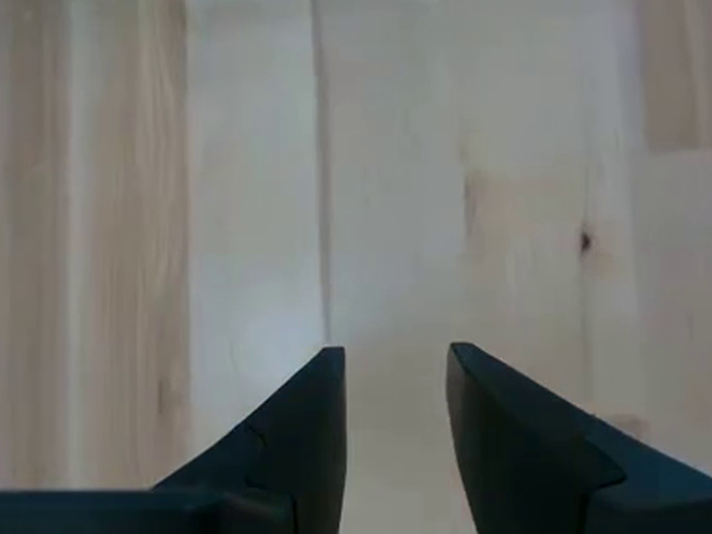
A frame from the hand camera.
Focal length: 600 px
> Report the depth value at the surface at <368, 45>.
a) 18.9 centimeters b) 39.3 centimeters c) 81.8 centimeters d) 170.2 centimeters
a) 18.9 centimeters
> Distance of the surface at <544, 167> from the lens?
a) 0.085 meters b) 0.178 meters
b) 0.178 meters
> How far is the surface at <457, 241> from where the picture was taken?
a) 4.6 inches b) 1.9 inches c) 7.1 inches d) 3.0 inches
c) 7.1 inches
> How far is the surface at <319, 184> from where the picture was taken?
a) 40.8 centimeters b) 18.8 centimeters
b) 18.8 centimeters
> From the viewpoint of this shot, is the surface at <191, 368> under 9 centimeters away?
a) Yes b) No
b) No
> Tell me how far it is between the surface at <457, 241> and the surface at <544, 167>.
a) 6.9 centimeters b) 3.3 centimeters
b) 3.3 centimeters
